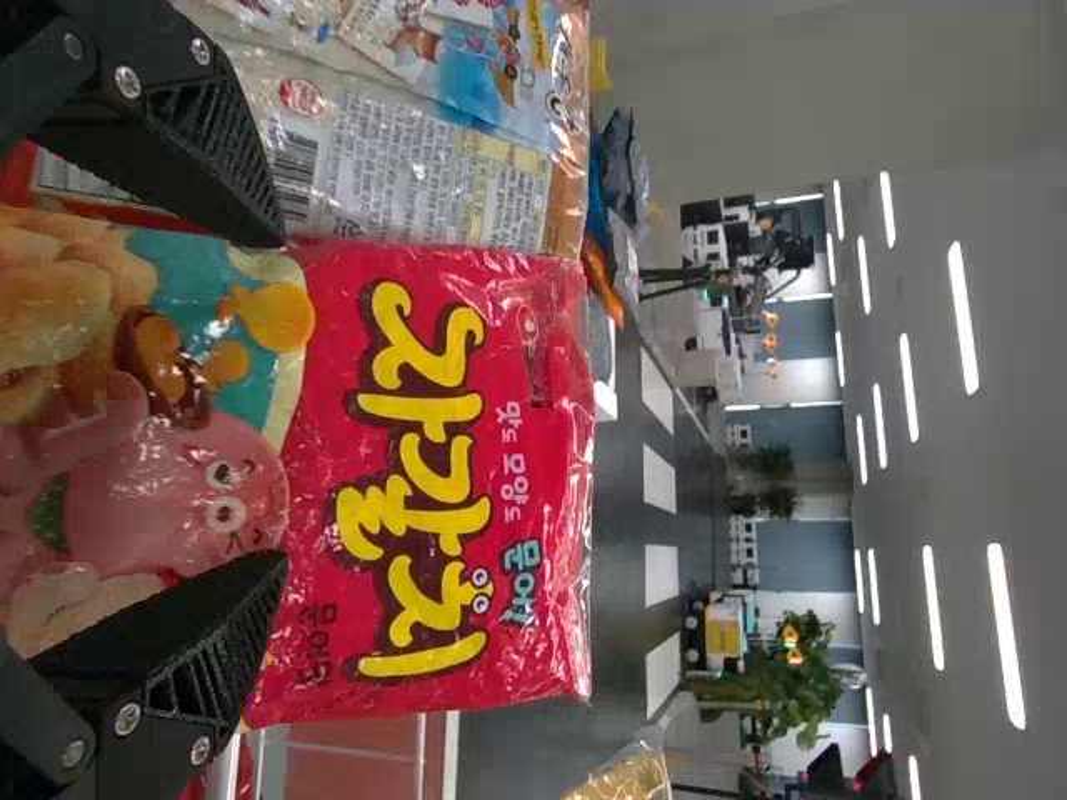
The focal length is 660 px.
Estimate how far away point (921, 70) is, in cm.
176.2
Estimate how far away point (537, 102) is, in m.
0.28
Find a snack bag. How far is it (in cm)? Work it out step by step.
Location: (369, 409)
Edge pixels: (291, 719), (297, 249)
Apparent size = √((297 − 291)² + (719 − 249)²) = 470 px
Real size ≈ 14.5 cm
Depth = focal length × real size ÷ apparent size = 660 × 14.5 ÷ 470 = 20.4 cm
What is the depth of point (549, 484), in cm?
23.9
